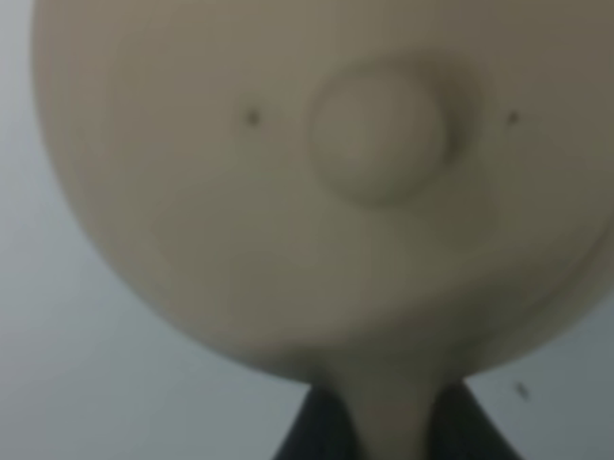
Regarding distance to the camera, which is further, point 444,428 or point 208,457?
point 208,457

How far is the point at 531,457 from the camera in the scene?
0.775 ft

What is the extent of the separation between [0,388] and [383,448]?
5.71 inches

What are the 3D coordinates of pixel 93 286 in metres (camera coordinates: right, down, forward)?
(-0.054, 0.014, 0.214)

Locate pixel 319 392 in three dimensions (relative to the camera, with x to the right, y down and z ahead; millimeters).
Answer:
(2, 22, 113)

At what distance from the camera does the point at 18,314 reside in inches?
8.47

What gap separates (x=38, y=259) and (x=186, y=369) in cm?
4.7

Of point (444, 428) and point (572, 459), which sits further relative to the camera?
point (572, 459)

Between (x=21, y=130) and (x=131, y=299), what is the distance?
49 millimetres

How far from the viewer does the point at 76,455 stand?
0.227 m

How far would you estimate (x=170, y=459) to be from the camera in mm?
229

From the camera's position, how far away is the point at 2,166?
204mm

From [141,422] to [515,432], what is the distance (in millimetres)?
103

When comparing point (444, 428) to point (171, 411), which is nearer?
point (444, 428)

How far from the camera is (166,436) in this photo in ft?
0.746

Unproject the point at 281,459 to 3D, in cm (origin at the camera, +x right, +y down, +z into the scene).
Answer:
(-0.3, 2.6, 9.5)

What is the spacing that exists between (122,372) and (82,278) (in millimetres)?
27

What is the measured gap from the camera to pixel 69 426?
0.737 feet

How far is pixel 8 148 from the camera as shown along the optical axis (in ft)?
0.667

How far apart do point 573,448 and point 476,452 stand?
159 mm

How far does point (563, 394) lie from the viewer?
0.231 meters
